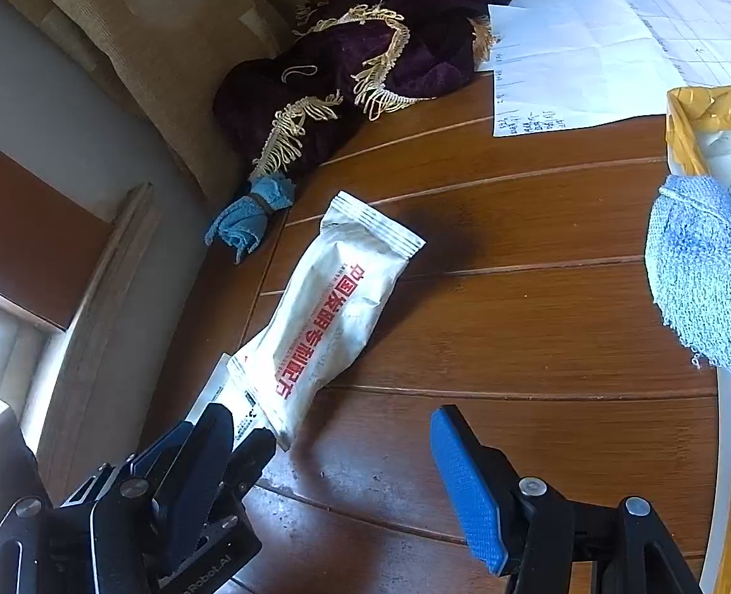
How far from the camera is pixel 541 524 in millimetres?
63

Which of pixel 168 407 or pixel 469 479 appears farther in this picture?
pixel 168 407

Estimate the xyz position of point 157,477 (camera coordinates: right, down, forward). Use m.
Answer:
(-0.047, 0.042, 0.074)

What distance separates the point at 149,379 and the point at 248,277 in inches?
5.37

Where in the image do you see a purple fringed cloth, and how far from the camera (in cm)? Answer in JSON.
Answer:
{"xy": [383, 43], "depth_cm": 27.4}

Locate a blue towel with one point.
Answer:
(723, 291)

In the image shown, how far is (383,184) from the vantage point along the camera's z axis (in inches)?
10.56

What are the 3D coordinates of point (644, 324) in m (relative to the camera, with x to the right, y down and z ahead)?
(0.121, 0.010, 0.136)

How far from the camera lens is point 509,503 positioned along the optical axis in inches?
2.83

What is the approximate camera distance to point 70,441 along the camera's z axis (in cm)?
22.6

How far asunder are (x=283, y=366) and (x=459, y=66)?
26.8cm

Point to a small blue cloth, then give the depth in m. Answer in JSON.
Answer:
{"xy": [249, 215], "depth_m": 0.302}

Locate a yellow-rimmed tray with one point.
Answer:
[723, 482]

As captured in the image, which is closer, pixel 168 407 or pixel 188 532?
pixel 188 532

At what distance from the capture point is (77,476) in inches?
8.99

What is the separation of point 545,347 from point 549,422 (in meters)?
0.03

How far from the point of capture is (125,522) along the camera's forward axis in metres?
0.06

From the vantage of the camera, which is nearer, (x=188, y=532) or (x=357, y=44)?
(x=188, y=532)

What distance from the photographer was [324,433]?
0.20m

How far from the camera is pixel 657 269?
96mm

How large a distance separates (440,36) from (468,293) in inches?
9.40
